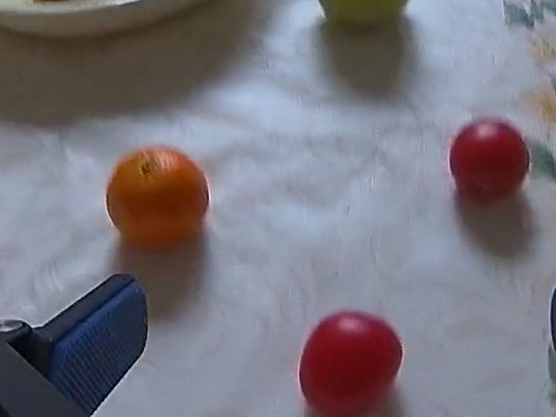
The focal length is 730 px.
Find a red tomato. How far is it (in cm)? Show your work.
Pixel: (350, 364)
Endpoints: (303, 350), (393, 386)
Span in the image = √((393 − 303)² + (386 − 350)²) = 97 px
Physical span ≈ 2.8 cm
Depth = focal length × physical span / span in the image = 730 × 2.8 / 97 = 21.1 cm
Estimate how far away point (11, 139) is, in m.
0.282
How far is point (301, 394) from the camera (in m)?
0.212
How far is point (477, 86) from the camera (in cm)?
31.3
